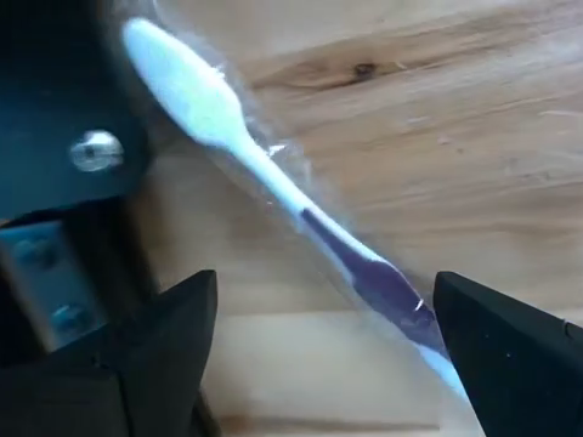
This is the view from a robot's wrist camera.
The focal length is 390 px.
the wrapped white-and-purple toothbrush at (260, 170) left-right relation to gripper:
left
